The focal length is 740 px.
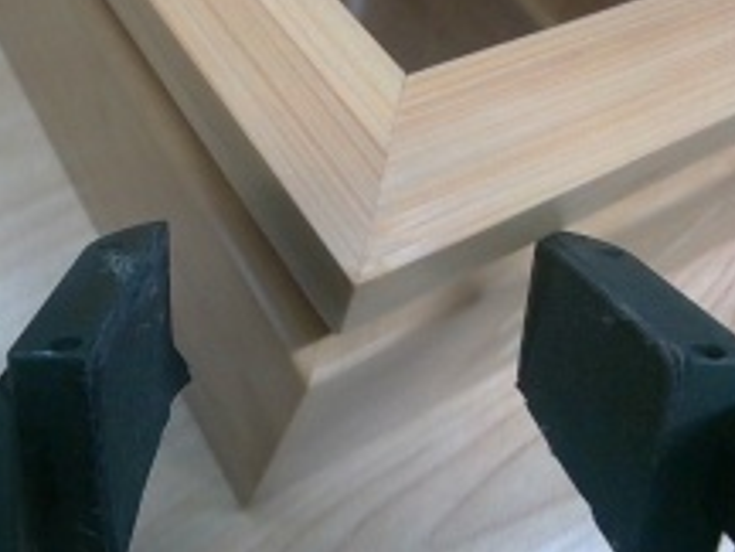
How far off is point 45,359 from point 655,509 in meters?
0.064

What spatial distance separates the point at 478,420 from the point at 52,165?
0.417ft

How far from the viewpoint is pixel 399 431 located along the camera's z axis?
0.577 ft

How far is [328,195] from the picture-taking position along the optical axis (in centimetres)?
8.2

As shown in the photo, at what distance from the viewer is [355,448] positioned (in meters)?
0.168

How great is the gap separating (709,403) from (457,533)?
103 millimetres

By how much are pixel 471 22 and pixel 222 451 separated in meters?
0.105

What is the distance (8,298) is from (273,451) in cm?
9.0

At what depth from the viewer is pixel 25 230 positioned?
176 mm

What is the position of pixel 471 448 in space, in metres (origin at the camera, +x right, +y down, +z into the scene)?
(0.024, 0.040, 0.179)

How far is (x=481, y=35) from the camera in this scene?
158mm

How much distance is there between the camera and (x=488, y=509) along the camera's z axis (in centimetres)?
17.3

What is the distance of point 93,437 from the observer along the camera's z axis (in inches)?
2.81

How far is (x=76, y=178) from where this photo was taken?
179mm

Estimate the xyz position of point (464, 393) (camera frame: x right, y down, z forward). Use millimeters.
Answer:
(23, 29, 185)

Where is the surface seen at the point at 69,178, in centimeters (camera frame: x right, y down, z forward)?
(-7.8, -2.5, 18.6)

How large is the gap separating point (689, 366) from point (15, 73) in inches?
7.48

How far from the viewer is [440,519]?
0.169 metres
